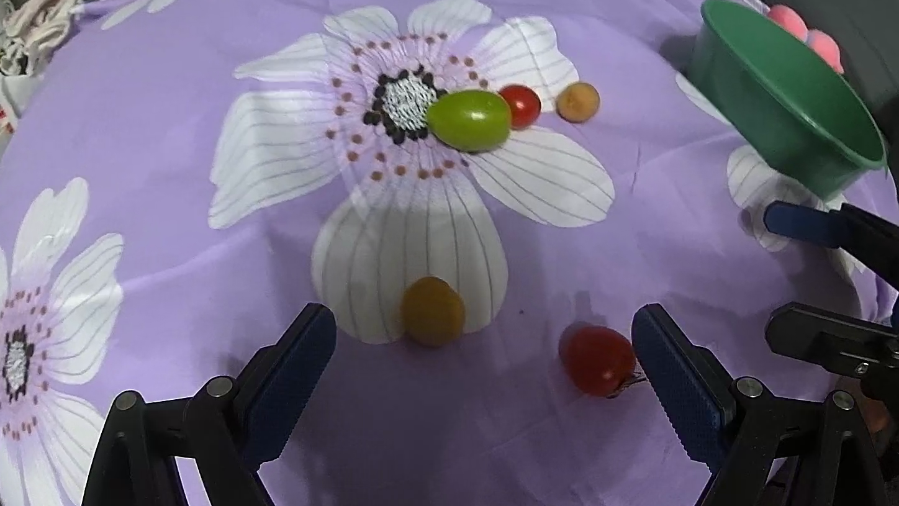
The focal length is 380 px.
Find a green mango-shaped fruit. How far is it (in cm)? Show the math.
Pixel: (464, 120)
Edge pixels: (426, 121), (511, 121)
Apparent size = 511 - 426 = 85 px
Actual size ~ 4.5 cm
Depth = focal length * actual size / apparent size = 380 * 4.5 / 85 = 20.1 cm
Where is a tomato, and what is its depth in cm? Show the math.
Pixel: (523, 100)
Edge pixels: (515, 84), (530, 125)
Apparent size = sqrt((530 - 515)**2 + (125 - 84)**2) = 44 px
Actual size ~ 2.6 cm
Depth = focal length * actual size / apparent size = 380 * 2.6 / 44 = 22.5 cm
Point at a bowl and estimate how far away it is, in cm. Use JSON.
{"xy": [803, 117], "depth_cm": 16.9}
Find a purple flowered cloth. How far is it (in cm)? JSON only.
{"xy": [226, 156], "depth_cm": 15.9}
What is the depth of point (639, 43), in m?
0.27
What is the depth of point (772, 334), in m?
0.09
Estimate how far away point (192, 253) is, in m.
0.14
